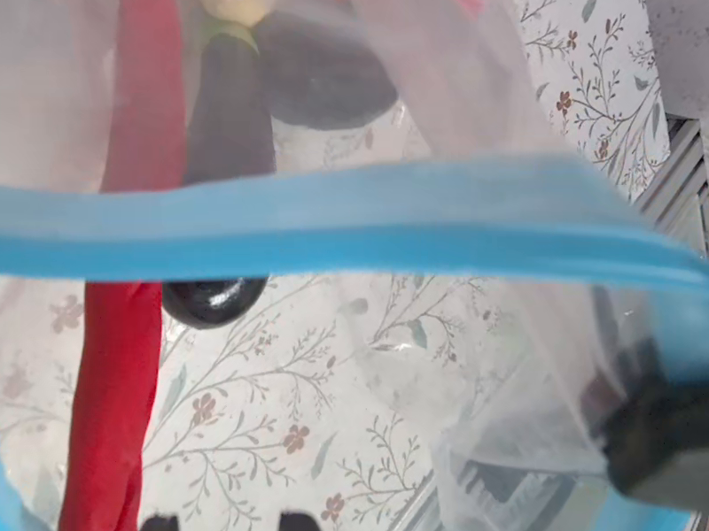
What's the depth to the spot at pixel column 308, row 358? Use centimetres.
36.9

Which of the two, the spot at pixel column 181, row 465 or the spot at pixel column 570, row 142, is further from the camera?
spot at pixel column 570, row 142

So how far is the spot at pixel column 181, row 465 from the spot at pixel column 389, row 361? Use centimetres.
15.9

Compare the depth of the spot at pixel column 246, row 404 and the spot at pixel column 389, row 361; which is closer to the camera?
spot at pixel column 246, row 404

